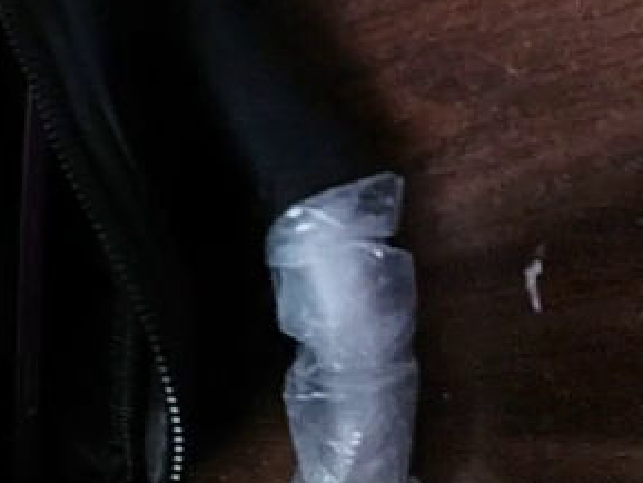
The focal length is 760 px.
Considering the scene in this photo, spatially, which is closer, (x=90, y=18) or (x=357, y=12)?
(x=90, y=18)

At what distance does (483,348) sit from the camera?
0.349 ft

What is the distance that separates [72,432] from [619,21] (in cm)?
12.4

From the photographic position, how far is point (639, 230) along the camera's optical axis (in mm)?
86

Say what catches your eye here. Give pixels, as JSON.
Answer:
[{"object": "crumpled clear plastic wrap", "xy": [348, 397]}]

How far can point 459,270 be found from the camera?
109 millimetres

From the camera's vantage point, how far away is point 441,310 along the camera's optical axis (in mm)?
112

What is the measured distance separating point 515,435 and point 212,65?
0.229ft

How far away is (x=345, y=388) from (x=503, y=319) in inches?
0.94

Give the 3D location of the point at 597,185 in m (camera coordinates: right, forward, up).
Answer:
(0.035, 0.090, 0.006)

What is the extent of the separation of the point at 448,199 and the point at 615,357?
0.112 feet

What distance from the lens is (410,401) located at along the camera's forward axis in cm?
10.8

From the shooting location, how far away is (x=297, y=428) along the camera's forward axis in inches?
4.32

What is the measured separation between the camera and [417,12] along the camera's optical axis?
111mm

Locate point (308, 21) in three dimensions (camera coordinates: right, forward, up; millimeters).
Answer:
(-2, 130, 39)

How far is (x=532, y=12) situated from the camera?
0.095 meters

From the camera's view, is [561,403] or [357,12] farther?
[357,12]
